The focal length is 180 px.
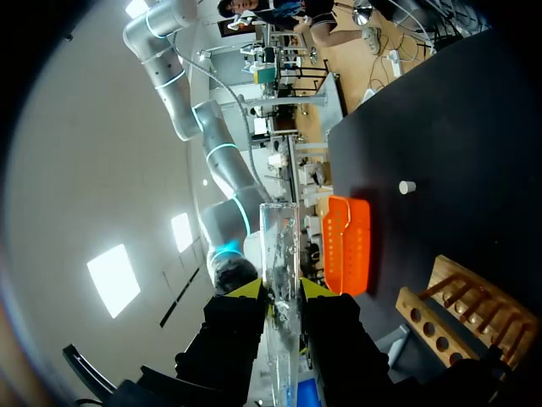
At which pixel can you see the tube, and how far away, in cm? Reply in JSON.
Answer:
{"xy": [279, 255], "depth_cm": 9.8}

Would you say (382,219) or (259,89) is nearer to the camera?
(382,219)

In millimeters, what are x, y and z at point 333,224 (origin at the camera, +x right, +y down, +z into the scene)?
(164, 38, 537)

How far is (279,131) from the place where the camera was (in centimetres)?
461.1

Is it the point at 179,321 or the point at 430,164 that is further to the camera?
the point at 179,321

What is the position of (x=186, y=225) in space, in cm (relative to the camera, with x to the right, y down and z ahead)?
(-174.4, 24.5, 305.0)

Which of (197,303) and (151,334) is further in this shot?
(197,303)

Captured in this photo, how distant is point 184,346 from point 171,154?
323.7 cm

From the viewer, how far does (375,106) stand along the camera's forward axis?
0.294 meters

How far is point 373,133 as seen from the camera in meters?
0.333

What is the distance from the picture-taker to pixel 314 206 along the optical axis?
3811 millimetres

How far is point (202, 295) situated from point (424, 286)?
380.6cm

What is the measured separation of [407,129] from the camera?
0.224m

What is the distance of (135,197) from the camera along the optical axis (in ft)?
5.541

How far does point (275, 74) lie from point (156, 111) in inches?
77.38

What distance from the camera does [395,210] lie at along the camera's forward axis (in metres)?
0.308

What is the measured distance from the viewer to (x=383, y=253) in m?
0.361

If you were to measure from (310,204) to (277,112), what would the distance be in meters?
2.297
